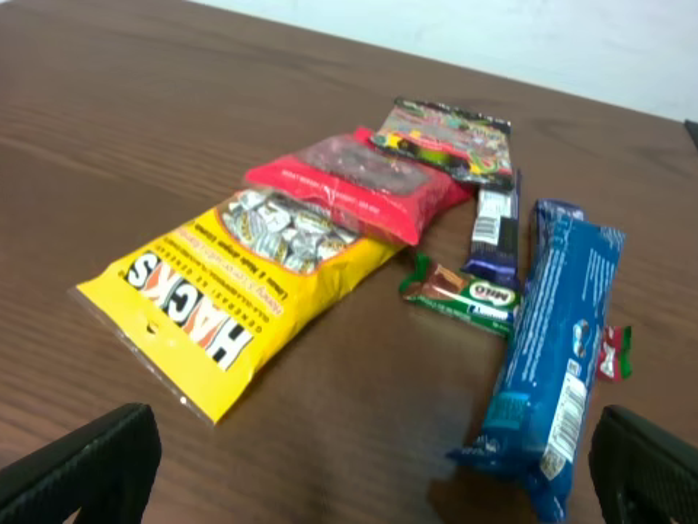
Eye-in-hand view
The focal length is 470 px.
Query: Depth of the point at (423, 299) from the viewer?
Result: The depth of the point at (423, 299) is 11.3 inches.
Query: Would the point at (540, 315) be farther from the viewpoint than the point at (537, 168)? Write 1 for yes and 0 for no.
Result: 0
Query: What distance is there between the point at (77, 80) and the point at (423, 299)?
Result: A string stretched from the point at (77, 80) to the point at (423, 299) would measure 14.9 inches.
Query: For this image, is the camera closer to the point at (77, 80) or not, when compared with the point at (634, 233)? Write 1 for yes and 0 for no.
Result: 0
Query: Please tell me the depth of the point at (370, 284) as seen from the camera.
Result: From where the picture was taken, the point at (370, 284) is about 11.9 inches away.
